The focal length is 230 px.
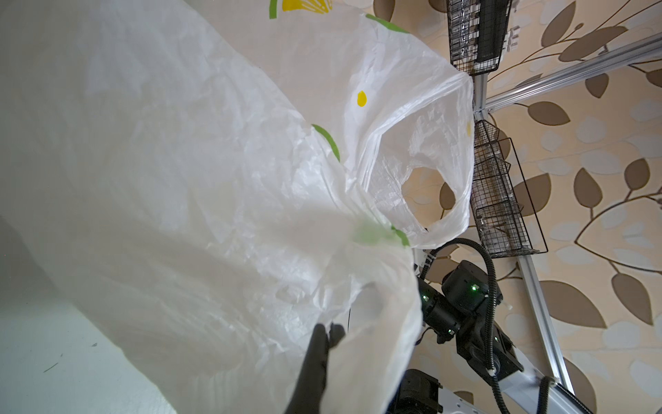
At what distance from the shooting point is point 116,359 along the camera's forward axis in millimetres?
187

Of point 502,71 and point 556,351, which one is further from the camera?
point 502,71

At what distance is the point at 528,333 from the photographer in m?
0.642

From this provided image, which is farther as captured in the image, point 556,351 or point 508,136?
point 508,136

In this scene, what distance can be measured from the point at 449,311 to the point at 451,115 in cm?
31.0

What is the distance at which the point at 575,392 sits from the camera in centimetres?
57.4

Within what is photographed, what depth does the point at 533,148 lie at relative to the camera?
73.8cm

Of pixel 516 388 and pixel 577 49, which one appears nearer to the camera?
pixel 516 388

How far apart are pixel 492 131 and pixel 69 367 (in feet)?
3.339

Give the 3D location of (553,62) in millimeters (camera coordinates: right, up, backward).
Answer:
(681, 411, -701)

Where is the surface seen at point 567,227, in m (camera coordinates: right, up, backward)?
(0.675, -0.053, -0.656)

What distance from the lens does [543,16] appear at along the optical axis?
0.572 metres

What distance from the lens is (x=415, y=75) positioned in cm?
18.7

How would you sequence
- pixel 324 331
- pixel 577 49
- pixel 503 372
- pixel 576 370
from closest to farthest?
pixel 324 331 < pixel 503 372 < pixel 576 370 < pixel 577 49

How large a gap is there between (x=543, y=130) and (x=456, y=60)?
1.635 ft

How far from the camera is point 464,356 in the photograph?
36.7 cm

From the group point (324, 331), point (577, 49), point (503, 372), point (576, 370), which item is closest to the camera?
point (324, 331)

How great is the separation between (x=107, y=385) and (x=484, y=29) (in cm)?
67.4

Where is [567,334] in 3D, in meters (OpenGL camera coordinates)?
(0.624, -0.313, -0.604)

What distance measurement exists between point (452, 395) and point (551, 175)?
660 millimetres

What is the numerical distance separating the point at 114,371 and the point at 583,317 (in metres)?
0.941

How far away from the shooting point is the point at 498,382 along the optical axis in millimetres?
355

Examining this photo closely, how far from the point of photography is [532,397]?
1.156 ft
